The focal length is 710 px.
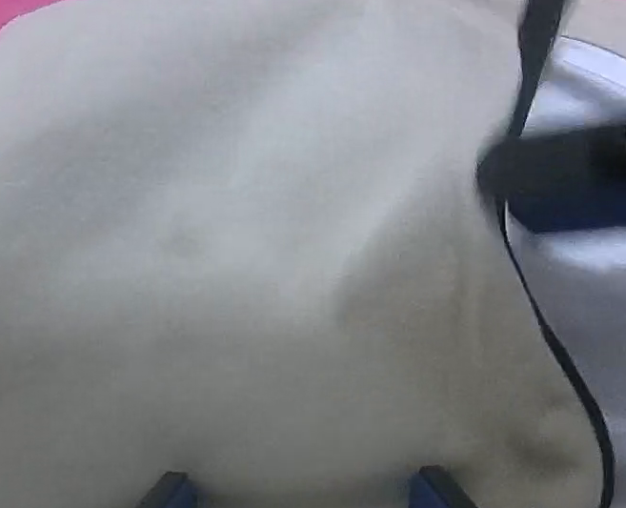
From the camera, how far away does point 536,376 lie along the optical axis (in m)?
0.159

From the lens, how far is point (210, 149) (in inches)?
7.10

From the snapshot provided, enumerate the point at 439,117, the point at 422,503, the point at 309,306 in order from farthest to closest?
the point at 439,117, the point at 309,306, the point at 422,503

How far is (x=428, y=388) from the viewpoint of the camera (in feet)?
0.512

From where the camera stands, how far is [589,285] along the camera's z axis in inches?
7.28

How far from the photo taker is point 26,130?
167mm

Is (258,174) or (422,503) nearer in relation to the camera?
(422,503)

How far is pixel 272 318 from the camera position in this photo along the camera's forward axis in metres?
0.158

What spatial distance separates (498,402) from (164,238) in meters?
0.086

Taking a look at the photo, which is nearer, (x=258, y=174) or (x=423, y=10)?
(x=258, y=174)

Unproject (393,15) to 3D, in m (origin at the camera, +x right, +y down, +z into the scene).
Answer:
(0.025, -0.075, 0.215)

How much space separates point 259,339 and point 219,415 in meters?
0.019

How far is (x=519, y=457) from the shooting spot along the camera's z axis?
5.93 inches

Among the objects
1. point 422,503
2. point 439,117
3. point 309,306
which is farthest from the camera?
point 439,117

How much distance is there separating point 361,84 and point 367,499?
113 millimetres

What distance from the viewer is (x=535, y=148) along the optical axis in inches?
6.03

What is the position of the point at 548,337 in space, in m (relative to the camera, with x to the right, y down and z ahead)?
(0.056, 0.019, 0.164)

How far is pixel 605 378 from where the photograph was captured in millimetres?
168

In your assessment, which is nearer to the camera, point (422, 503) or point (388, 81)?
point (422, 503)

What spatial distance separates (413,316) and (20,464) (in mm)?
93

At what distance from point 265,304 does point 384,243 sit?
3.2cm

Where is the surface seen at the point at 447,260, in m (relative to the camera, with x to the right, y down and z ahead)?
(0.032, 0.001, 0.168)

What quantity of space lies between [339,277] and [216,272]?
1.11 inches
